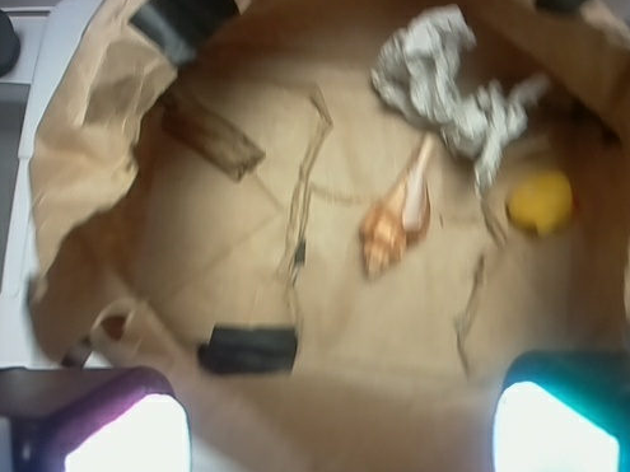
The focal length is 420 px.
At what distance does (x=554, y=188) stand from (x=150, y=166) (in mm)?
226

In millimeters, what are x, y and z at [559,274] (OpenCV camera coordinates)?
(140, 22, 233)

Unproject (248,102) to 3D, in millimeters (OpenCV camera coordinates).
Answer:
(-39, -78, 246)

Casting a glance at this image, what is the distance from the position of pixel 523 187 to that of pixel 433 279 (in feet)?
0.234

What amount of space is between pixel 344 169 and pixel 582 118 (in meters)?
0.136

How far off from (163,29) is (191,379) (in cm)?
12.2

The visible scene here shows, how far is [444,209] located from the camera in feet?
0.792

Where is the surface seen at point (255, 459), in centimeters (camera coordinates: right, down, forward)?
(-1.8, 6.7, 12.3)

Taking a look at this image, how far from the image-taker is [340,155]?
243 mm

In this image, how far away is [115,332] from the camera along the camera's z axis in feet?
0.390

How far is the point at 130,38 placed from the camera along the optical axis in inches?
5.74

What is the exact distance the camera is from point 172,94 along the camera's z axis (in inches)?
9.31

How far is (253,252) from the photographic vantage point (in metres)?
0.239

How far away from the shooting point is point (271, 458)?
0.403ft

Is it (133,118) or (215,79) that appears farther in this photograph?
(215,79)

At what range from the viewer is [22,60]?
0.272 m

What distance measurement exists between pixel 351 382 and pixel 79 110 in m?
0.184

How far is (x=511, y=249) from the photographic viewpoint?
0.236 metres

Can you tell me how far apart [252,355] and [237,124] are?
0.132 meters

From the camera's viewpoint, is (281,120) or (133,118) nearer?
(133,118)
